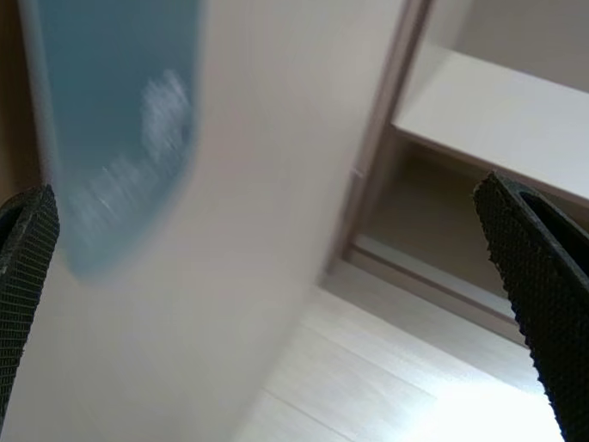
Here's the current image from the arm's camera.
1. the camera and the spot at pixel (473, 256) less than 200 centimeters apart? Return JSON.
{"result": true}
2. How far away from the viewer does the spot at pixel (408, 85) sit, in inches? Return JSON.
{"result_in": 40.8}
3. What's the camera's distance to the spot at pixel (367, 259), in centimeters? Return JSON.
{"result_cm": 132.0}
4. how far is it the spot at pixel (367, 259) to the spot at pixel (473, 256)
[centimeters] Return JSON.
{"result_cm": 24.4}
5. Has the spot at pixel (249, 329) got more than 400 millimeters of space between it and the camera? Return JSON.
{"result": true}
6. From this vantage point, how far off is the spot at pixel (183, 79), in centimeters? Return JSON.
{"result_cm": 22.0}
